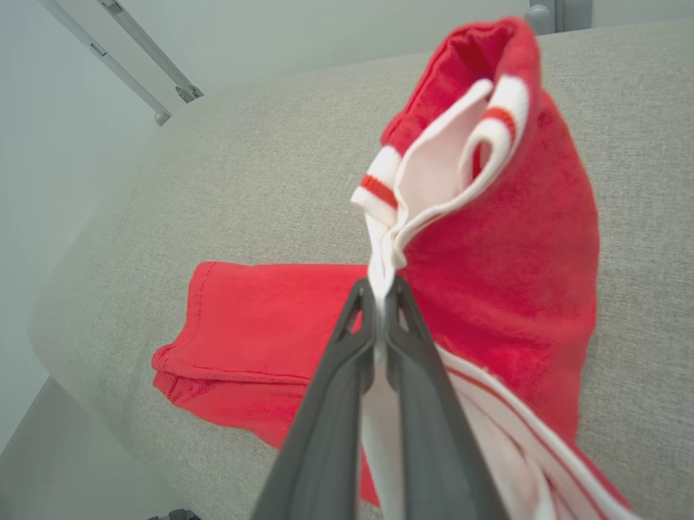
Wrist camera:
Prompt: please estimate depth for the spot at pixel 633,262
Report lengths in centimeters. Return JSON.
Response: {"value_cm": 17.7}

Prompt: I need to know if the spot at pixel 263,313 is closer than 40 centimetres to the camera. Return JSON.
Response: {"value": true}

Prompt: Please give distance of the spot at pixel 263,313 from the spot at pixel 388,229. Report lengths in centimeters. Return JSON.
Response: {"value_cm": 19.8}

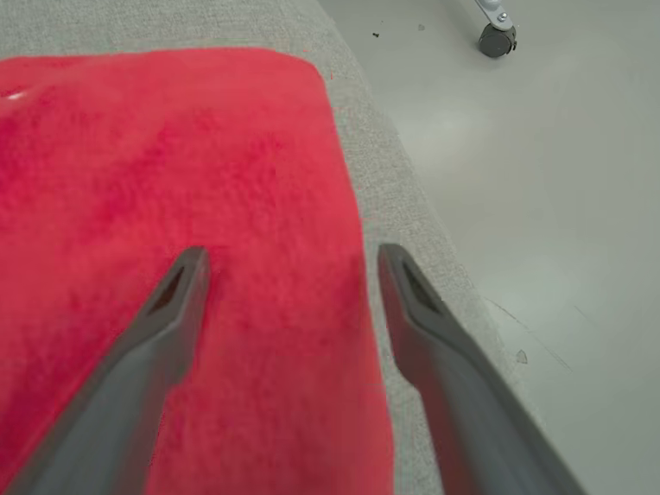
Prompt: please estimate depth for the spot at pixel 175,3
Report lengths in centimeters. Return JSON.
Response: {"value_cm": 21.0}

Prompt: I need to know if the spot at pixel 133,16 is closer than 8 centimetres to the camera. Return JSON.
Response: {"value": false}

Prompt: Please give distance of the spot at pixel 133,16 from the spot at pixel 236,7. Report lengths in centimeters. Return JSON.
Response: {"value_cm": 5.8}

